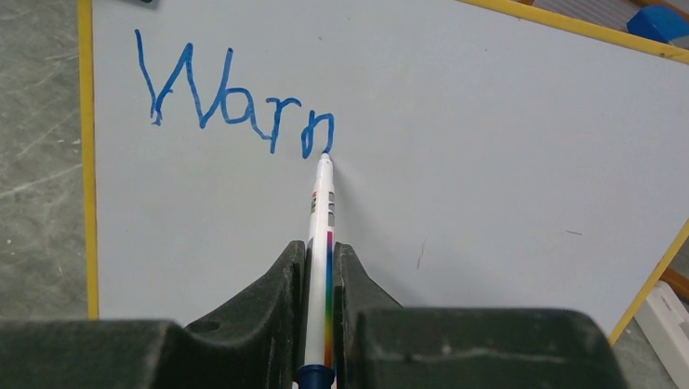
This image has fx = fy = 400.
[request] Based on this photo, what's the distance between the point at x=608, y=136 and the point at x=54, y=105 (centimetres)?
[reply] 44.8 centimetres
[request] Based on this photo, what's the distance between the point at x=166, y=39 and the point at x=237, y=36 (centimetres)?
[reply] 3.3 centimetres
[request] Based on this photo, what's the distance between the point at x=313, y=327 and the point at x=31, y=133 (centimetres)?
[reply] 38.2 centimetres
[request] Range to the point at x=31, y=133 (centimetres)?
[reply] 35.8 centimetres
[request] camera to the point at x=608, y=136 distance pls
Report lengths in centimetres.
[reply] 21.6 centimetres
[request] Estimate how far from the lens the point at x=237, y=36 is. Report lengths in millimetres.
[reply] 188 millimetres
